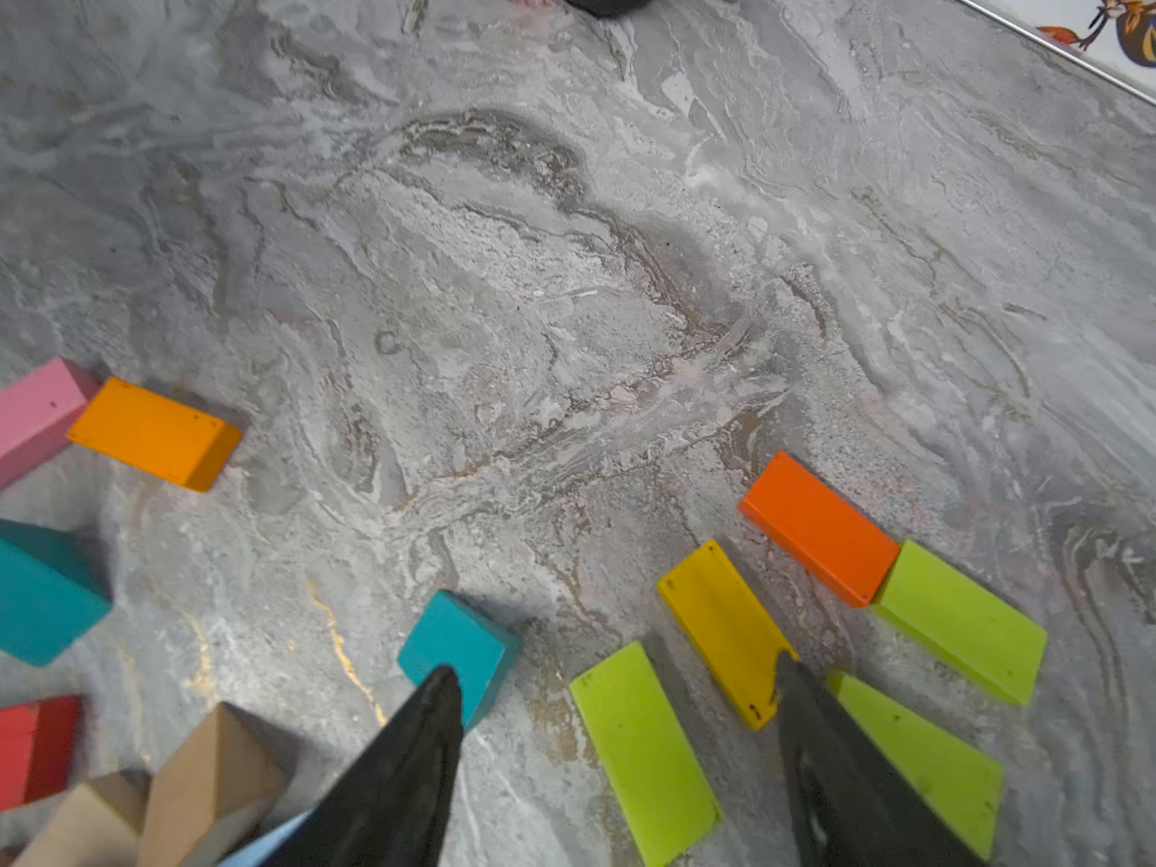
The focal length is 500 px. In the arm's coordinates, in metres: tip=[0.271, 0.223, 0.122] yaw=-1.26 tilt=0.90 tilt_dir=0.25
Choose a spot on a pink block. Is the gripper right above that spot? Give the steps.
Pink block: at (59, 394)
Where the gripper would land: (603, 675)
Error right in the picture ≈ -0.236 m
Error up in the picture ≈ 0.098 m
Picture right, in the arm's axes = (cos(yaw), sin(yaw)) = (cos(-1.26), sin(-1.26)) = (0.306, -0.952)
Picture up, in the arm's axes = (-sin(yaw), cos(yaw)) = (0.952, 0.306)
Move = error right × picture right + error up × picture up = -0.236 × (0.306, -0.952) + 0.098 × (0.952, 0.306) = (0.021, 0.255) m
New position = tip + move = (0.271, 0.223) + (0.021, 0.255) = (0.292, 0.478) m
Length of the move = √(0.021² + 0.255²) = 0.256 m
Lined up (within 0.02 m)? 0.256 ≥ 0.02, so no
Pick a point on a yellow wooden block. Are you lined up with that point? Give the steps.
Yellow wooden block: at (732, 631)
Where the gripper would land: (603, 675)
Error right in the picture ≈ 0.049 m
Error up in the picture ≈ 0.016 m
Picture right, in the arm's axes = (cos(yaw), sin(yaw)) = (cos(-1.26), sin(-1.26)) = (0.306, -0.952)
Picture up, in the arm's axes = (-sin(yaw), cos(yaw)) = (0.952, 0.306)
Move = error right × picture right + error up × picture up = 0.049 × (0.306, -0.952) + 0.016 × (0.952, 0.306) = (0.030, -0.042) m
New position = tip + move = (0.271, 0.223) + (0.030, -0.042) = (0.301, 0.181) m
Length of the move = √(0.030² + (-0.042)²) = 0.052 m
Lined up (within 0.02 m)? 0.052 ≥ 0.02, so no
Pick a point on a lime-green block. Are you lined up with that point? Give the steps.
Lime-green block: at (643, 746)
Where the gripper would land: (603, 675)
Error right in the picture ≈ 0.014 m
Error up in the picture ≈ -0.020 m
Picture right, in the arm's axes = (cos(yaw), sin(yaw)) = (cos(-1.26), sin(-1.26)) = (0.306, -0.952)
Picture up, in the arm's axes = (-sin(yaw), cos(yaw)) = (0.952, 0.306)
Move = error right × picture right + error up × picture up = 0.014 × (0.306, -0.952) + (-0.020) × (0.952, 0.306) = (-0.015, -0.019) m
New position = tip + move = (0.271, 0.223) + (-0.015, -0.019) = (0.256, 0.204) m
Length of the move = √((-0.015)² + (-0.019)²) = 0.024 m
Lined up (within 0.02 m)? 0.024 ≥ 0.02, so no
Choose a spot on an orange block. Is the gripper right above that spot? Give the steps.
Orange block: at (792, 506)
Where the gripper would land: (603, 675)
Error right in the picture ≈ 0.077 m
Error up in the picture ≈ 0.061 m
Picture right, in the arm's axes = (cos(yaw), sin(yaw)) = (cos(-1.26), sin(-1.26)) = (0.306, -0.952)
Picture up, in the arm's axes = (-sin(yaw), cos(yaw)) = (0.952, 0.306)
Move = error right × picture right + error up × picture up = 0.077 × (0.306, -0.952) + 0.061 × (0.952, 0.306) = (0.082, -0.055) m
New position = tip + move = (0.271, 0.223) + (0.082, -0.055) = (0.353, 0.168) m
Length of the move = √(0.082² + (-0.055)²) = 0.099 m
Lined up (within 0.02 m)? 0.099 ≥ 0.02, so no
